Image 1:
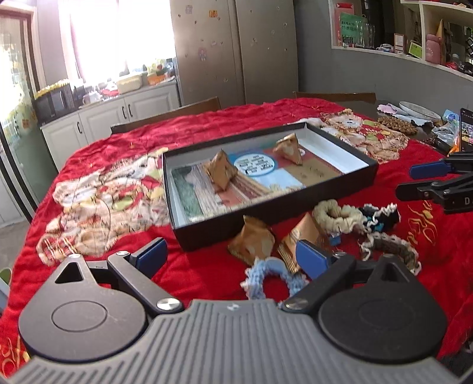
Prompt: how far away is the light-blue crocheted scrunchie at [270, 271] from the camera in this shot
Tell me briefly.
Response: 8.0 inches, roughly.

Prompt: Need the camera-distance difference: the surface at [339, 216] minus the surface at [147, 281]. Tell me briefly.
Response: About 7.4 inches further away.

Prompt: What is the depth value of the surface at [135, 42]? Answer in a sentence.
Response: It's 66.3 inches away.

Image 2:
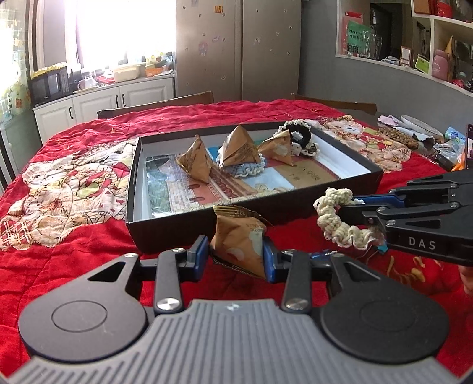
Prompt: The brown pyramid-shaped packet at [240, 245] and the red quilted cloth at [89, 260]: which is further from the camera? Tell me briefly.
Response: The red quilted cloth, I'd say.

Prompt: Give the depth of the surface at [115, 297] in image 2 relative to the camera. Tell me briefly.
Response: 2.2 inches.

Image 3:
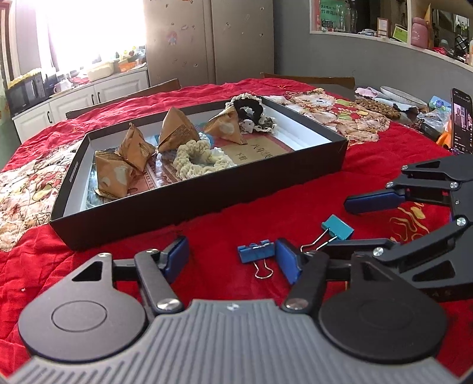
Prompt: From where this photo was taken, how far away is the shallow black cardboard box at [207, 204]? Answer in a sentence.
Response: It's roughly 7.7 inches from the lens.

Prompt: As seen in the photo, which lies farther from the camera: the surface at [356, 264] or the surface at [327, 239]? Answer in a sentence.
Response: It would be the surface at [327, 239].

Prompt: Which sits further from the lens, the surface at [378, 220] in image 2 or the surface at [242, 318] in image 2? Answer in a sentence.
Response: The surface at [378, 220] in image 2, it's more distant.

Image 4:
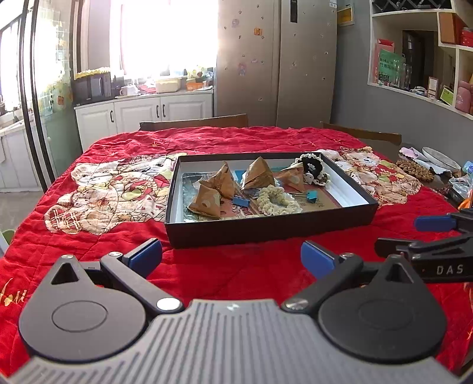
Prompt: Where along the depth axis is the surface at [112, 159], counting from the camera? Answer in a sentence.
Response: The depth is 20.5 inches.

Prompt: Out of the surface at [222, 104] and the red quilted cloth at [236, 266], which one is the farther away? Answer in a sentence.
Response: I think the surface at [222, 104].

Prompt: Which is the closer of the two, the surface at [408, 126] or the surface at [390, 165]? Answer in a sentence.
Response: That's the surface at [390, 165].

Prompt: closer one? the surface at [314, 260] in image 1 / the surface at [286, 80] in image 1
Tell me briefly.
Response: The surface at [314, 260] in image 1.

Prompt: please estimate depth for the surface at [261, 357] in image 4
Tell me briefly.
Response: Looks like 1.6 inches.

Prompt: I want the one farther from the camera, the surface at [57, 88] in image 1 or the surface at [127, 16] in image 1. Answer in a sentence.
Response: That's the surface at [127, 16] in image 1.

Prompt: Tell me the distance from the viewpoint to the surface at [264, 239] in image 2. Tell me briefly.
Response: 5.5 inches or so.

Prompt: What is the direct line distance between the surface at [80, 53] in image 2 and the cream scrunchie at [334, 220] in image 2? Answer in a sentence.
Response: That's roughly 100.2 inches.

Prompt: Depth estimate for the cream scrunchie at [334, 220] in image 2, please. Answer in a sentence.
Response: It's roughly 6.9 inches from the lens.

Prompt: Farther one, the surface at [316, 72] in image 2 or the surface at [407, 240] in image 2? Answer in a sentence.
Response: The surface at [316, 72] in image 2, it's more distant.

